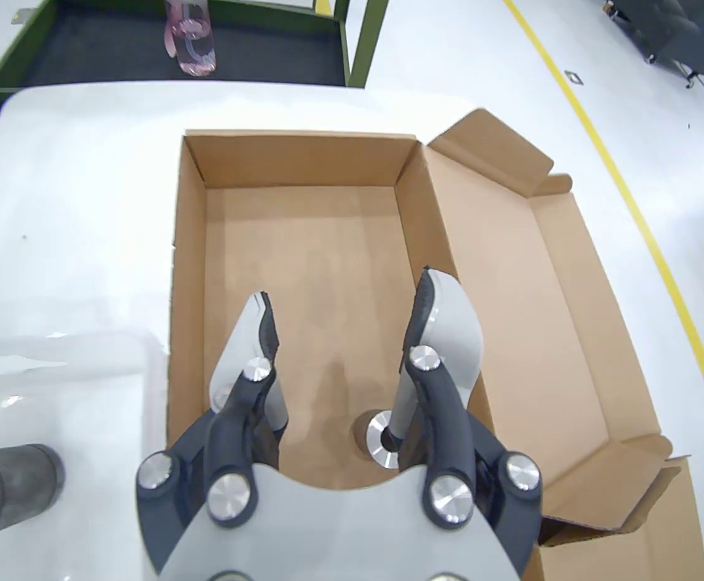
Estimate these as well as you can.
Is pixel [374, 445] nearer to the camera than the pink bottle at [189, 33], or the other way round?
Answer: Pixel [374, 445].
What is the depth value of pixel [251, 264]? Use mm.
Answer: 284 millimeters or so.
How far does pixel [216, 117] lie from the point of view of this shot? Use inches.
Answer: Pixel [216, 117] sits about 13.3 inches away.
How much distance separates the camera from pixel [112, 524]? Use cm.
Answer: About 20.5 centimeters.
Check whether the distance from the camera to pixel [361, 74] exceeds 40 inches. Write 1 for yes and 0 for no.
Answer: 0
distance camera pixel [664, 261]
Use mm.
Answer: 1303 millimeters from the camera.
